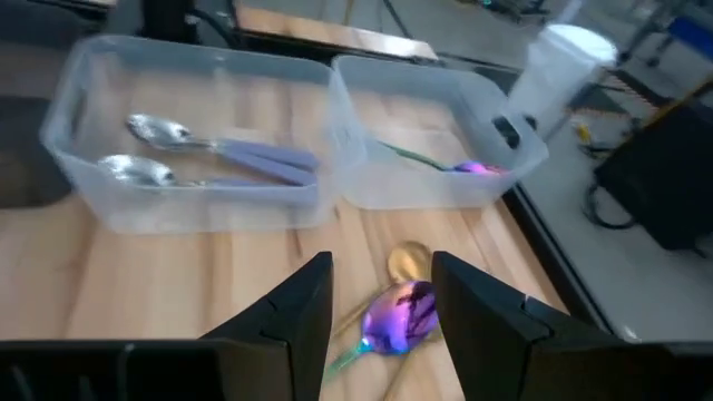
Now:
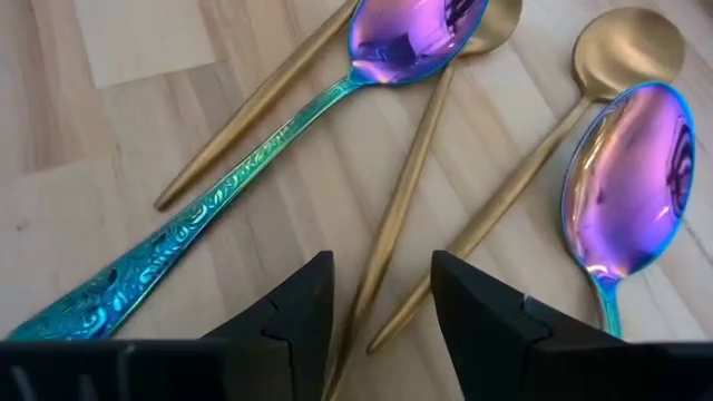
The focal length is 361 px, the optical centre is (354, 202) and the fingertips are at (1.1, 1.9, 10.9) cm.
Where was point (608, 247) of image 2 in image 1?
out of view
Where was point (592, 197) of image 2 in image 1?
out of view
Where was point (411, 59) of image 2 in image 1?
[390, 348]
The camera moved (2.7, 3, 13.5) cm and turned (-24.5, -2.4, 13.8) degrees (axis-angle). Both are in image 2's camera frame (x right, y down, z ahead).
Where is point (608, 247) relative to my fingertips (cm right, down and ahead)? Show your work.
In image 1: out of view, so can't triangulate
Estimated depth ≈ 11.5 cm
Right of the camera = (x - centre x) · depth / focal length = (608 - 354) · 11.5 / 361 = 8.1 cm
Down from the camera = (y - centre y) · depth / focal length = (247 - 202) · 11.5 / 361 = 1.4 cm
Offset = (right, down, depth) - fingertips = (8.1, 1.4, 11.5) - (1.1, 1.9, 10.9) = (7.0, -0.5, 0.6) cm
If I closed now, would that point be between the fingertips? no
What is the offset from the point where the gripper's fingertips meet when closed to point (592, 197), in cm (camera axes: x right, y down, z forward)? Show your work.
In image 1: out of view, so can't triangulate
Estimated depth ≈ 11.7 cm
Right of the camera = (x - centre x) · depth / focal length = (592 - 354) · 11.7 / 361 = 7.7 cm
Down from the camera = (y - centre y) · depth / focal length = (197 - 202) · 11.7 / 361 = -0.2 cm
Offset = (right, down, depth) - fingertips = (7.7, -0.2, 11.7) - (1.1, 1.9, 10.9) = (6.6, -2.1, 0.8) cm
If I closed now, would that point be between the fingertips? no
